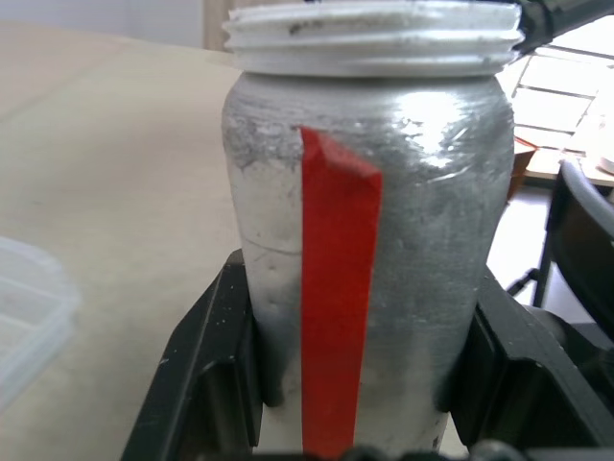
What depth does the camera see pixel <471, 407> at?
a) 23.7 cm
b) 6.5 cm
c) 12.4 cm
b

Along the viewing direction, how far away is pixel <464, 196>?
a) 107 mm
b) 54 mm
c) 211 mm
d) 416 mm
b

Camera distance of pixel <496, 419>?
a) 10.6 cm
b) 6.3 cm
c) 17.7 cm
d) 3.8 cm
b

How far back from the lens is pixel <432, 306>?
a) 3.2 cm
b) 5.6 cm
b

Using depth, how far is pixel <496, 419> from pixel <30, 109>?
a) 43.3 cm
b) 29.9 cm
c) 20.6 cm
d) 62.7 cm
a

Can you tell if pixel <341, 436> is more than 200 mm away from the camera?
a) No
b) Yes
a

